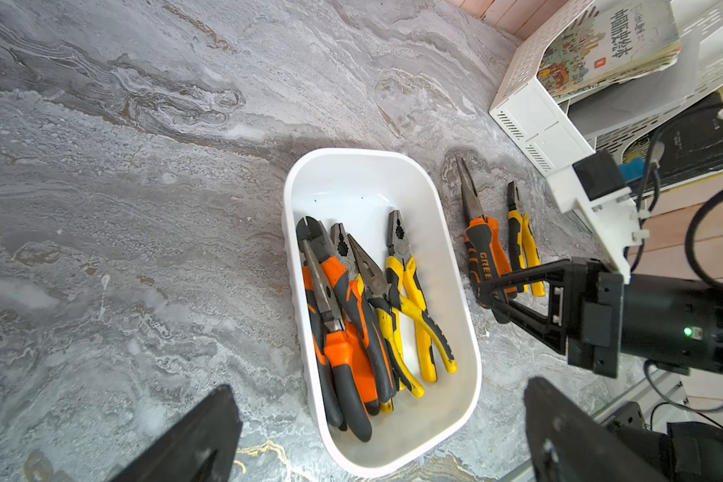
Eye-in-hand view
Operator: how much further does the gripper need to advance to be level with the white storage box at <346, 186>
(A) 41 cm (B) 24 cm
Robot: (B)
Operator: Which way should I jog the tool to line it up with the white storage box at <346, 186>, left or right?
(A) right (B) left
Robot: (B)
